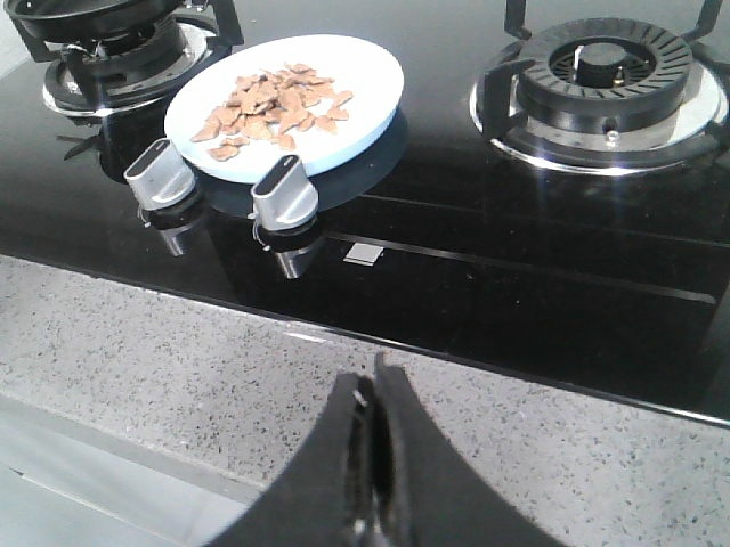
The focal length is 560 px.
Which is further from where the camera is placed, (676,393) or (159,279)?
(159,279)

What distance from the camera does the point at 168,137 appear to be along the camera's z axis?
0.417 meters

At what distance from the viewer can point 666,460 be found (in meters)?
0.238

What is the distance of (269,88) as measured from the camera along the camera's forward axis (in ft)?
1.523

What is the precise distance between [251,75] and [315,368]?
0.305 meters

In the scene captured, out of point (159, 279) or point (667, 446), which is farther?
point (159, 279)

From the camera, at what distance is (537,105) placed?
1.260ft

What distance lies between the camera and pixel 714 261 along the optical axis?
0.977 feet

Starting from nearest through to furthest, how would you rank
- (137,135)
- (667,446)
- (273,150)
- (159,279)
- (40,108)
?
(667,446)
(159,279)
(273,150)
(137,135)
(40,108)

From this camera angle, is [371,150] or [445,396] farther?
[371,150]

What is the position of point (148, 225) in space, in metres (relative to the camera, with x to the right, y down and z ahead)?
(-0.147, -0.024, 0.390)

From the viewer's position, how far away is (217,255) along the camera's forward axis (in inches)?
14.15

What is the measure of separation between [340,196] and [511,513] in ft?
1.062

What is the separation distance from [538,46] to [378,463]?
39.2 centimetres

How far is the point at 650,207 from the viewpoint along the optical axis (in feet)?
1.084

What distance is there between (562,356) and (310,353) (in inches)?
5.03

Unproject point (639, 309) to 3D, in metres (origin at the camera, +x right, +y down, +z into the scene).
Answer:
(0.140, 0.025, 0.285)

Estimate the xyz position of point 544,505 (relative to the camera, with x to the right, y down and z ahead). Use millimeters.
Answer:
(75, 101, 233)

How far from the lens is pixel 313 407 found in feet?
0.916

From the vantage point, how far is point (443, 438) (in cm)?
8.4

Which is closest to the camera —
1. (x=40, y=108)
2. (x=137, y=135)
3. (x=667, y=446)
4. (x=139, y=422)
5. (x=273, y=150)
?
(x=667, y=446)

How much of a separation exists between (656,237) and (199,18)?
0.491 m

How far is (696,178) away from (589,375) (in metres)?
0.161
